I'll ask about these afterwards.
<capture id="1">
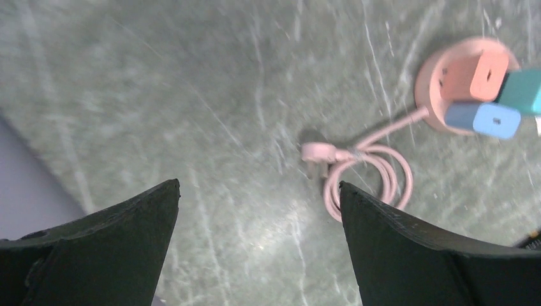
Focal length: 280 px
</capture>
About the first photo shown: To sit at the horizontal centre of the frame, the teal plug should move left.
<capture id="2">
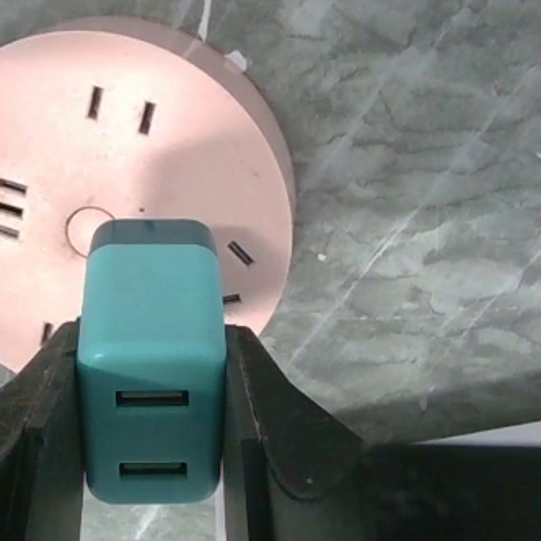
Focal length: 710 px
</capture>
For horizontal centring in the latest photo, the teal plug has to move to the right.
